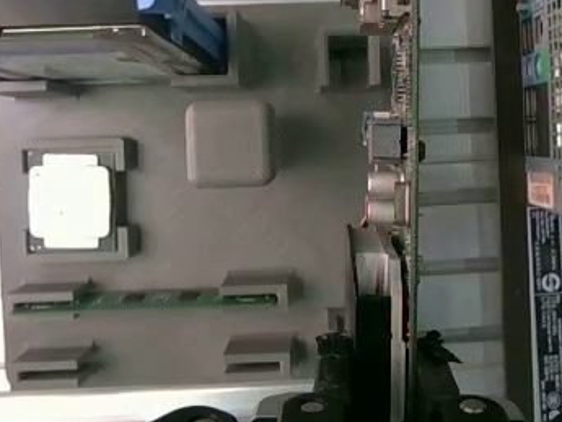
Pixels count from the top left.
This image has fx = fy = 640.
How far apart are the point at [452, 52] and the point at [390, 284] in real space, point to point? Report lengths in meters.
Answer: Roughly 0.241 m in a straight line.
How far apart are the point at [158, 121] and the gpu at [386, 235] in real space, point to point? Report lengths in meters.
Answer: Roughly 0.229 m in a straight line.
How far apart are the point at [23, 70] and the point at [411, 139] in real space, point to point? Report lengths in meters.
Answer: Roughly 0.219 m in a straight line.
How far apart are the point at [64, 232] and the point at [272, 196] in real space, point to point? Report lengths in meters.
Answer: Roughly 0.110 m in a straight line.
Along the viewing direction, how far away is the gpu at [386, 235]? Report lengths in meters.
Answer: I'd say 0.155 m.
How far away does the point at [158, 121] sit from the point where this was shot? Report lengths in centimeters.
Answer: Estimated at 35.7 cm.
